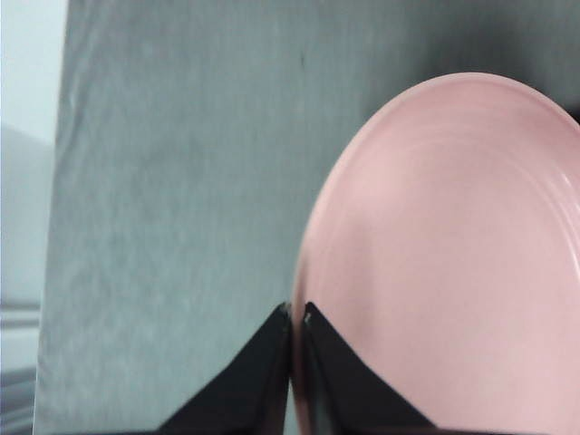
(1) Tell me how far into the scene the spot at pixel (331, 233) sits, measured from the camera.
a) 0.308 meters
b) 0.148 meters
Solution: b) 0.148 meters
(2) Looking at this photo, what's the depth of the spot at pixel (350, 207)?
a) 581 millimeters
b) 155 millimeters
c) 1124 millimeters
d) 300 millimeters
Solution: b) 155 millimeters
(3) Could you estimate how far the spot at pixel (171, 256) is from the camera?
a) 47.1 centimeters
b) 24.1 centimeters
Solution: a) 47.1 centimeters
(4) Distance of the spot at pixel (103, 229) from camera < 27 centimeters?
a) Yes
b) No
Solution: b) No
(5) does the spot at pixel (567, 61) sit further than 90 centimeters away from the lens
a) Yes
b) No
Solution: b) No
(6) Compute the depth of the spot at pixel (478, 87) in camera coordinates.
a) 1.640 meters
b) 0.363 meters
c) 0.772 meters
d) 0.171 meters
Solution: d) 0.171 meters
